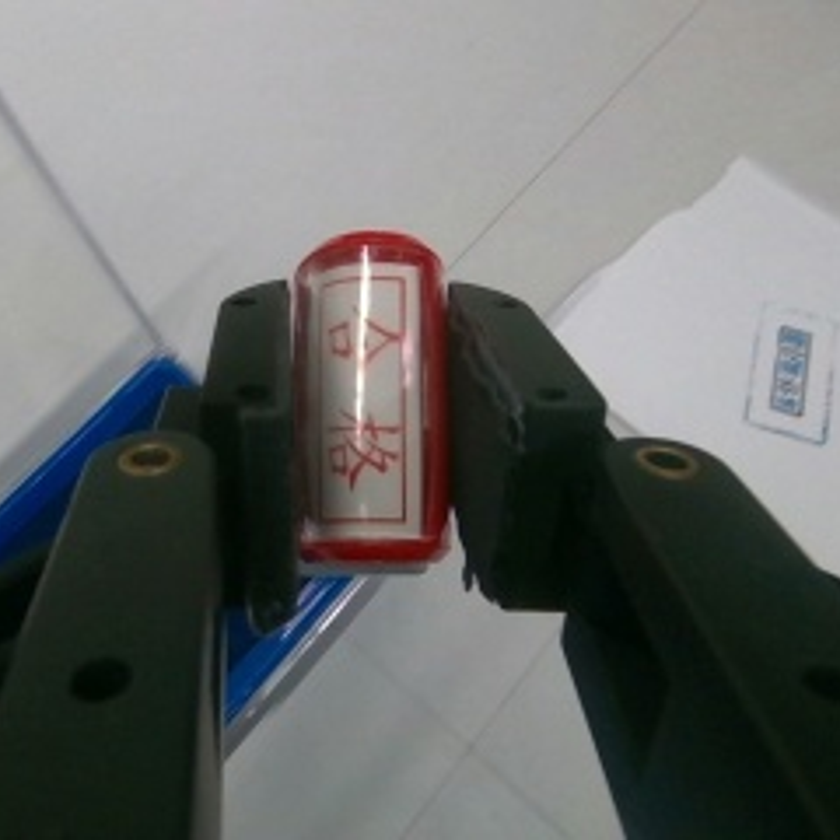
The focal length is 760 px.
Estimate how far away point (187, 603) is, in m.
0.061
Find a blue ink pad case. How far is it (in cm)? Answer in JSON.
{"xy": [43, 498], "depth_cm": 20.1}
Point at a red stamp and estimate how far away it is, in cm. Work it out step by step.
Pixel: (369, 421)
Edge pixels: (366, 232), (374, 568)
Size in the image = √((374 - 366)² + (568 - 232)²) = 336 px
True size ≈ 4.7 cm
Distance from the camera = focal length · true size / size in the image = 760 · 4.7 / 336 = 10.6 cm
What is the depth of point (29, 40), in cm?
27.9
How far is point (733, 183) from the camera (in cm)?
25.6
